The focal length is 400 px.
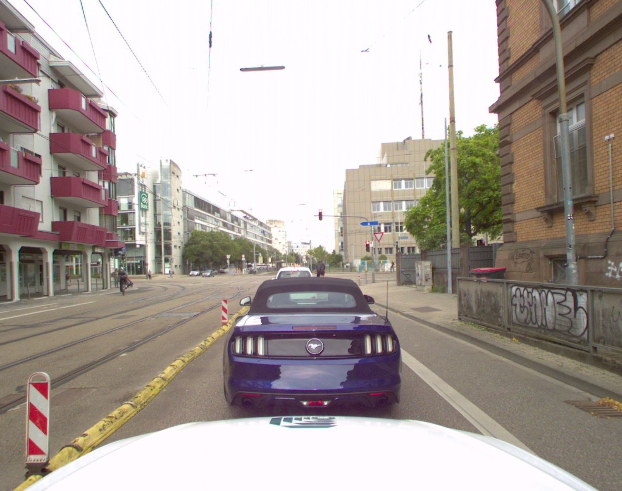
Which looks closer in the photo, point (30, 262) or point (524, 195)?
point (524, 195)

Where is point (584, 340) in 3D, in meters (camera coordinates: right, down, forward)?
(3.78, 1.31, 5.65)

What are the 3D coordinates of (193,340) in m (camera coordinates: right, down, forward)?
(-2.47, 1.98, 8.18)

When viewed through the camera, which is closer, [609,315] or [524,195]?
[609,315]

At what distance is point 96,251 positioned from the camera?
1191 inches

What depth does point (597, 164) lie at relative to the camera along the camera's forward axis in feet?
29.8

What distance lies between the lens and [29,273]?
90.6 ft

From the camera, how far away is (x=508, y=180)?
1235cm

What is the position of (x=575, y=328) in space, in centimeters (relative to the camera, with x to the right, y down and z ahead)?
(376, 118, 583)

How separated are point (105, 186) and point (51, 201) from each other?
7.44 metres

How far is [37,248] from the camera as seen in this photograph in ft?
77.1

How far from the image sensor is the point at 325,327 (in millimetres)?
3651

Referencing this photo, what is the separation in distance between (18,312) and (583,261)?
1905 centimetres

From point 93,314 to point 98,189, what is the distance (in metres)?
16.2

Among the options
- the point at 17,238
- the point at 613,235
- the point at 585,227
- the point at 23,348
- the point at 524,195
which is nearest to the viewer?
the point at 23,348

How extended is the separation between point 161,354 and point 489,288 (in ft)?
21.2

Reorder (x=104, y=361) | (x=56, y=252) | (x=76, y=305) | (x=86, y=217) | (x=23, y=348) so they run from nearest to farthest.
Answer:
(x=104, y=361)
(x=23, y=348)
(x=76, y=305)
(x=56, y=252)
(x=86, y=217)

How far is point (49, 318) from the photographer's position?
13218 millimetres

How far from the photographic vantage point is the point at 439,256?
58.1ft

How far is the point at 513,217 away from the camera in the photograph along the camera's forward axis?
12.2 metres

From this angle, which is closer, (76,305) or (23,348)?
(23,348)

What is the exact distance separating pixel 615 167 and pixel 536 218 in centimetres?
279

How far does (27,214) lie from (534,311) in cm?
2286
